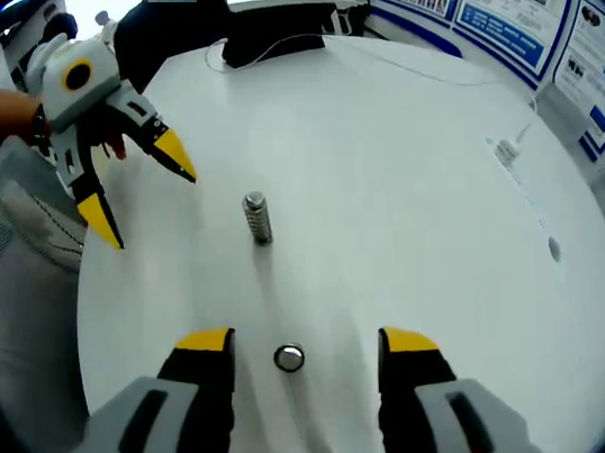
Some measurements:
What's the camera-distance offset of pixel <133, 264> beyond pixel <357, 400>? 4cm
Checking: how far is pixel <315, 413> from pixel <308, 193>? 19cm
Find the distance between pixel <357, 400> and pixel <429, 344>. 10cm
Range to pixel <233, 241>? 19cm
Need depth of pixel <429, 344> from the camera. 8cm
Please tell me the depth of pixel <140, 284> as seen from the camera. 17cm
